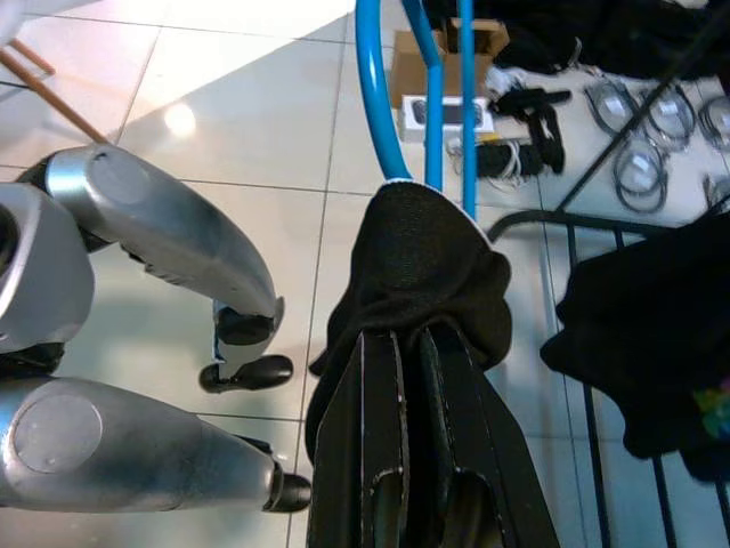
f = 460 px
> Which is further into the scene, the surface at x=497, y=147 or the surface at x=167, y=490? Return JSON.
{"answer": "surface at x=497, y=147"}
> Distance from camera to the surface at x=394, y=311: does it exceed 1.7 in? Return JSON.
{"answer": true}
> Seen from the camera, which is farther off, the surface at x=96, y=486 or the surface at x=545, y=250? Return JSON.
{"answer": "surface at x=545, y=250"}
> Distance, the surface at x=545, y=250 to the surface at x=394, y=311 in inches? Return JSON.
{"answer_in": 43.2}
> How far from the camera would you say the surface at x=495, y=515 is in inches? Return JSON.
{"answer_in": 2.5}
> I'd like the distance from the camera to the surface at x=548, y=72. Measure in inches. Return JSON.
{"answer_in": 53.2}
